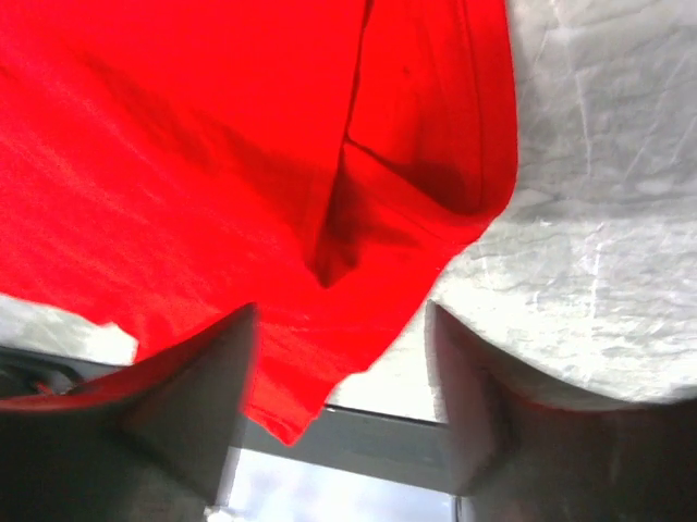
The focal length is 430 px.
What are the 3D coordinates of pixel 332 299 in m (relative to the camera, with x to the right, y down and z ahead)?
(-0.013, 0.021, 0.222)

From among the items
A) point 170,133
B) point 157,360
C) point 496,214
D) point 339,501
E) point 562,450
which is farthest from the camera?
point 339,501

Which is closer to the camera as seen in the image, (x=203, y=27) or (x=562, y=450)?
(x=562, y=450)

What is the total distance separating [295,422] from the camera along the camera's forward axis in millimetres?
345

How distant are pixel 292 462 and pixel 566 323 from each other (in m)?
0.343

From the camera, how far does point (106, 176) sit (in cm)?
21.2

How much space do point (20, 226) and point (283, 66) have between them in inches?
9.11

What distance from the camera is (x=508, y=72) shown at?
0.126 metres

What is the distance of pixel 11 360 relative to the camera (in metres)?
0.447

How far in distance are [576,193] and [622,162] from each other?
0.017 m

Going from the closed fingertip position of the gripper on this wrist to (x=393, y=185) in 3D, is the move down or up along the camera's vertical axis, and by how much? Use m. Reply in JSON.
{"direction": "up", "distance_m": 0.046}

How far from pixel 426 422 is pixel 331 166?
210 mm

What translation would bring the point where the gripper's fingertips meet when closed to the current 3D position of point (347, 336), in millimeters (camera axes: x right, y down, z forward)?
(0, 26, 94)

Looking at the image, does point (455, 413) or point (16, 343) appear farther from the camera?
point (16, 343)

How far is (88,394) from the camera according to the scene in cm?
7.2

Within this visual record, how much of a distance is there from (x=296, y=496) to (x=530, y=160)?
1.698 feet

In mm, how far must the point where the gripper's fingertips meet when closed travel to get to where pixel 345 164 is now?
57

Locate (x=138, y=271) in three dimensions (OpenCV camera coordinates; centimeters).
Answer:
(-13.7, 0.8, 26.6)

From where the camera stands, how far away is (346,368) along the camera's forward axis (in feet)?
0.889

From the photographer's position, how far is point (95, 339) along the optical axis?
0.369 meters

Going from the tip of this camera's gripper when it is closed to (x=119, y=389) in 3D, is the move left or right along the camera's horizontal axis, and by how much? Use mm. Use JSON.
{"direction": "left", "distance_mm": 36}

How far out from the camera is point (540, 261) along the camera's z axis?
175 millimetres

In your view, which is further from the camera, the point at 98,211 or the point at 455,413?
the point at 98,211

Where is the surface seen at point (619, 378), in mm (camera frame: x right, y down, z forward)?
(131, 60, 212)

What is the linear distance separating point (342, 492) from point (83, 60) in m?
0.452

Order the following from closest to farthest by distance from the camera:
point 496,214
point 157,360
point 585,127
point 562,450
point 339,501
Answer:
point 562,450, point 157,360, point 585,127, point 496,214, point 339,501

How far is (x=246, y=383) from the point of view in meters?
0.136
